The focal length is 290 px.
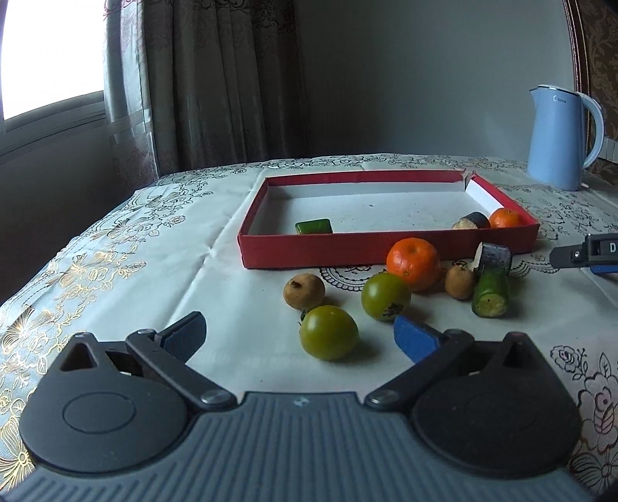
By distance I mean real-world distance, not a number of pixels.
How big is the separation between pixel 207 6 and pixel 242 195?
736 millimetres

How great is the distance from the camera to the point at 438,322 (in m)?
0.18

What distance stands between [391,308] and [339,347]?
1.79 inches

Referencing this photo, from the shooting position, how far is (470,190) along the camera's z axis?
383 mm

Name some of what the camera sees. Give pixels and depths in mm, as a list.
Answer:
- red box [382, 251]: 241 mm
- dark chunk [472, 221]: 239 mm

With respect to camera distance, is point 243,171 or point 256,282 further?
point 243,171

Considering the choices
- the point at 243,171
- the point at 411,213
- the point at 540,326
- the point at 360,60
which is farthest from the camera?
the point at 360,60

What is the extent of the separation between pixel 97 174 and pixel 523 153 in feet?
4.94

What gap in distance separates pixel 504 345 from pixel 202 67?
927 mm

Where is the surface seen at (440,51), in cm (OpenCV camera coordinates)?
(56.7, -78.3, 87.4)

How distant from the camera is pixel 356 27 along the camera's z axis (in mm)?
990

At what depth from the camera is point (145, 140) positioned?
0.64m

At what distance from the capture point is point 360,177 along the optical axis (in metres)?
0.40

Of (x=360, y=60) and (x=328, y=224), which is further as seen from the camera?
(x=360, y=60)

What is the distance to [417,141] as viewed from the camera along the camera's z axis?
1106 mm

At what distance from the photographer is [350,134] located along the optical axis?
1236mm

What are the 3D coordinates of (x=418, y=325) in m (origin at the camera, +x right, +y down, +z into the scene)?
(0.051, 0.036, 0.115)

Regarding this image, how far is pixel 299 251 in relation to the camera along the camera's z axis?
24.5 cm
